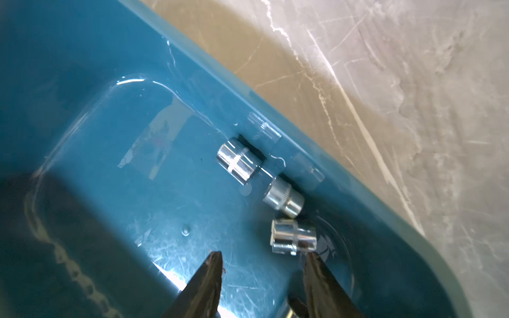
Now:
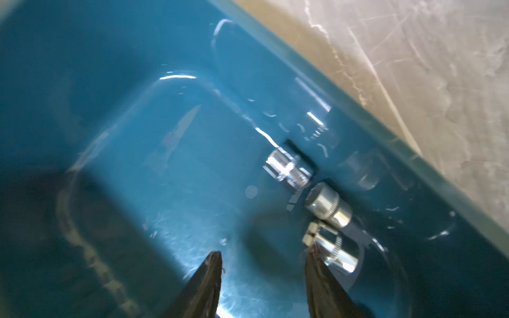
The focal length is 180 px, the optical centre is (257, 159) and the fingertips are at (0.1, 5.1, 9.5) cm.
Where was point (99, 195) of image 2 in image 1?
[66, 195]
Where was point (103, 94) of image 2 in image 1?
[62, 99]
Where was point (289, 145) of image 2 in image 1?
[238, 139]
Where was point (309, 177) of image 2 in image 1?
[257, 167]
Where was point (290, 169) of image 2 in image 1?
[237, 161]
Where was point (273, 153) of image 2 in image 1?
[222, 147]
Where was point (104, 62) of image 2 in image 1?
[60, 69]
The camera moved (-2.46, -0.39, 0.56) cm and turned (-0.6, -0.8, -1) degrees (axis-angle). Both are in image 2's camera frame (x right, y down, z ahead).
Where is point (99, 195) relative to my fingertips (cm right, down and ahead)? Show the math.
In image 1: (66, 195)
Lens distortion: small
Corrected for the turn = (66, 195) rotated by (0.6, 0.8, 1) degrees = (71, 189)
Parallax in x = 71 - 99 = -28 px
Pixels from centre = 71 - 257 = -186 px
Depth = (focal length * move right - pixels from centre * move ahead) / parallax = (180 * (-2.46) - (-186) * 0.56) / (-28) = (-442.8 - (-104.16)) / (-28) = -338.64 / (-28) = 12.1 cm
Right of the camera = (x - centre x) * depth / focal length = (99 - 257) * 12.1 / 180 = -10.6 cm
Down from the camera = (y - centre y) * depth / focal length = (195 - 159) * 12.1 / 180 = 2.4 cm
From the fingertips = (right, down, depth) - fingertips = (-10.6, 2.4, 12.1) - (0.1, 5.1, 9.5) = (-10.7, -2.7, 2.6) cm
Between the fingers? no
